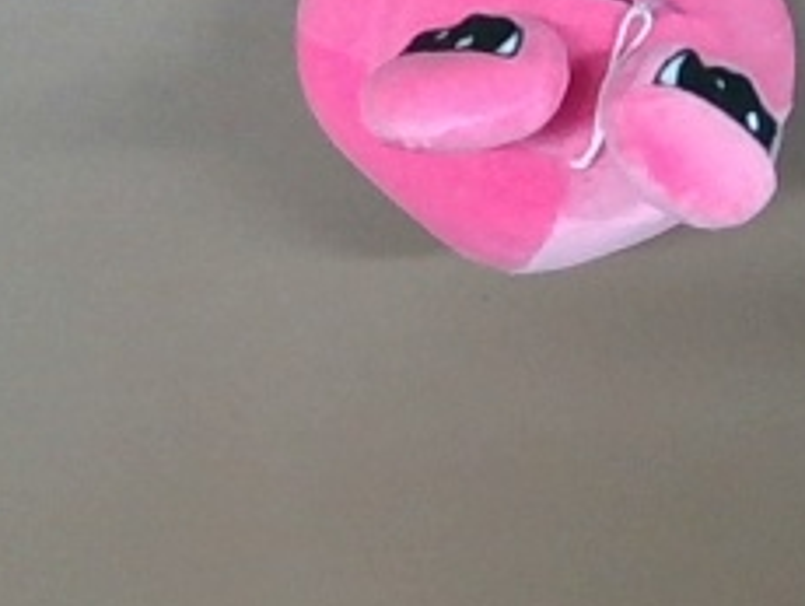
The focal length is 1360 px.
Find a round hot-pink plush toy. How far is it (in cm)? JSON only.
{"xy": [544, 50], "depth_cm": 39.8}
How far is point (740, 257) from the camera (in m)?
0.588
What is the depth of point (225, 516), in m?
0.631
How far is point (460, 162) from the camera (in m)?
0.450
